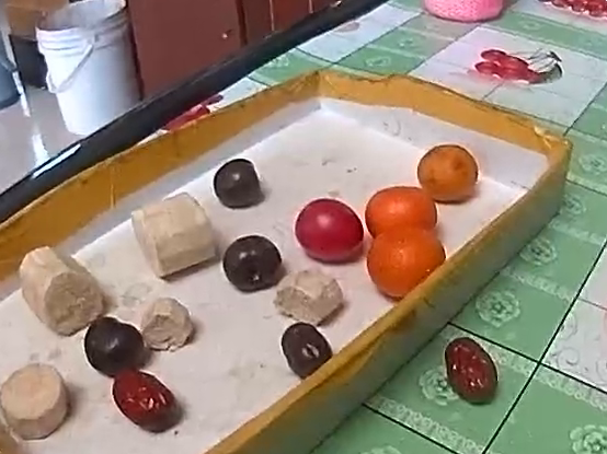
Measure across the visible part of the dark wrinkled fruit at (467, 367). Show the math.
Actual size: about 2.9 cm
Endpoints: (450, 341), (490, 401)
Apparent size = sqrt((490 - 450)^2 + (401 - 341)^2) = 72 px
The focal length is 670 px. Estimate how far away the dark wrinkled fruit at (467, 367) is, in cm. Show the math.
Depth = focal length * actual size / apparent size = 670 * 2.9 / 72 = 27.0 cm
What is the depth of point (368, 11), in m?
0.595
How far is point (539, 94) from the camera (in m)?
0.464
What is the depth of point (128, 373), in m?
0.259
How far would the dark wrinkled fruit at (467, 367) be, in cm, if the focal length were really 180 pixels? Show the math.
Depth = focal length * actual size / apparent size = 180 * 2.9 / 72 = 7.2 cm
